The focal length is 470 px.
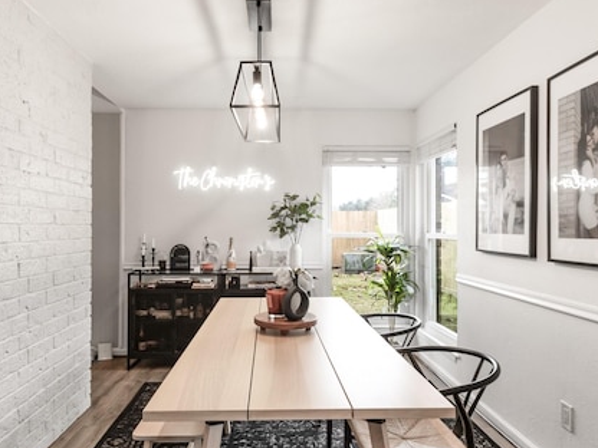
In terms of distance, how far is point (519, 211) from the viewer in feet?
9.12

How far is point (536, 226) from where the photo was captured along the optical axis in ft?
8.61

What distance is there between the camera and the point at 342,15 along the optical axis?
104 inches

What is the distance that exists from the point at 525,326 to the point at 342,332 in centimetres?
120

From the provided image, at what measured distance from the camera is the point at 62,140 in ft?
9.72

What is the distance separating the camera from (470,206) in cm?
357

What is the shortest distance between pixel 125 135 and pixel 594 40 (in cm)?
410

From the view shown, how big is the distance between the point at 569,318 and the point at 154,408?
2.03m

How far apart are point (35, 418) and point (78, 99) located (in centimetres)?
206

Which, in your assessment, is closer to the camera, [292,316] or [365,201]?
[292,316]

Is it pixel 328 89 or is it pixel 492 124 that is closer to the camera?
pixel 492 124

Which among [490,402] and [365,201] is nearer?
[490,402]

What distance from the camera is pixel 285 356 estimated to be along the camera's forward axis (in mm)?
1788

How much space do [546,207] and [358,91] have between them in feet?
7.11

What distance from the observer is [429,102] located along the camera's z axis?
176 inches

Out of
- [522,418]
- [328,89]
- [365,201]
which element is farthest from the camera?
[365,201]

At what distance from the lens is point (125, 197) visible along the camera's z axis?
4.79 meters

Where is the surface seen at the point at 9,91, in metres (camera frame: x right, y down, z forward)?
(-1.48, -0.68, 2.37)

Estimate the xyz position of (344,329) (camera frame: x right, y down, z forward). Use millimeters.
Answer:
(225, 530, 2310)

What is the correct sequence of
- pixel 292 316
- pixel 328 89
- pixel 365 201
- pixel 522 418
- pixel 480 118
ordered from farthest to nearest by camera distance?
pixel 365 201 > pixel 328 89 > pixel 480 118 > pixel 522 418 > pixel 292 316

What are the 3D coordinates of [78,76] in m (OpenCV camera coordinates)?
(-1.52, -1.01, 3.22)

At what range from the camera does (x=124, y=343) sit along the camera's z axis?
4722 mm

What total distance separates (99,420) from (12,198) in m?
1.64
